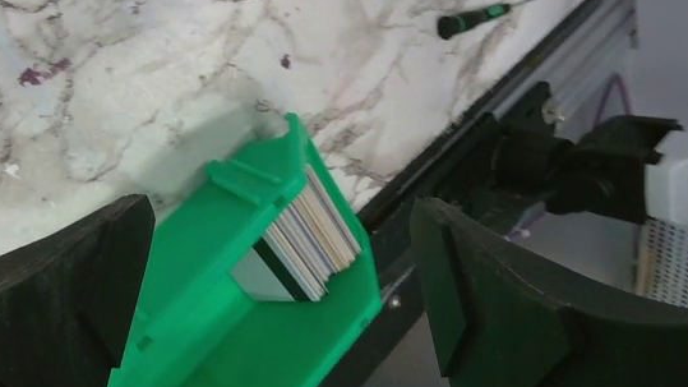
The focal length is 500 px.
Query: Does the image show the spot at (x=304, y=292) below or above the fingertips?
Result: Below.
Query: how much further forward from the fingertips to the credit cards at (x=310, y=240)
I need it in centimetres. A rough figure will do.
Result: Around 7cm.
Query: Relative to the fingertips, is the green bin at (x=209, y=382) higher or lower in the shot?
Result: Lower.
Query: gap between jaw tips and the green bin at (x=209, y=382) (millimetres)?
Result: Around 223mm.
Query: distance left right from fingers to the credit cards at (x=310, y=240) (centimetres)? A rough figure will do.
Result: 1cm right.
